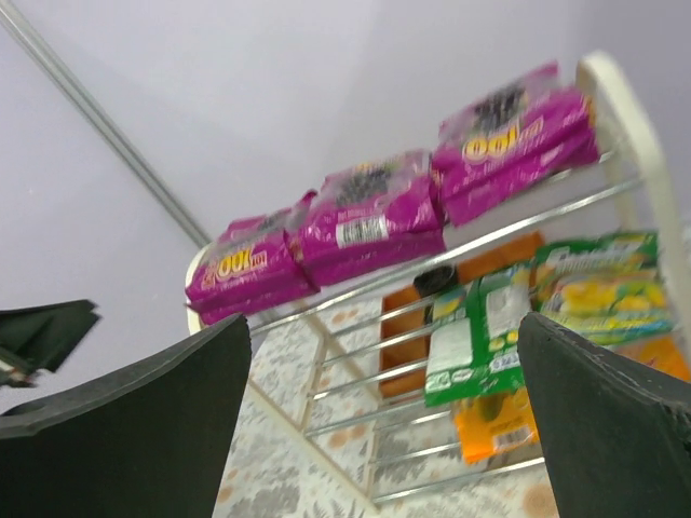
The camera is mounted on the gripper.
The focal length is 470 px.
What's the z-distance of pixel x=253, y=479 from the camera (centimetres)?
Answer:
Depth: 84.2 cm.
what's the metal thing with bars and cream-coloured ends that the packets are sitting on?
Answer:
a wire rack
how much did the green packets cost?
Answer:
can't tell from the photo
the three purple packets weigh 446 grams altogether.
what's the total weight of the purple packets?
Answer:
they weigh 446 grams altogether.
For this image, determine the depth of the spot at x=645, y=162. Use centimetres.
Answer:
Depth: 31.7 cm.
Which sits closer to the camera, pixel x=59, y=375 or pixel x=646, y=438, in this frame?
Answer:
Pixel x=646, y=438 sits closer.
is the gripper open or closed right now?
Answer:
it's open
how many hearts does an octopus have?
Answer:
an octopus has three hearts.
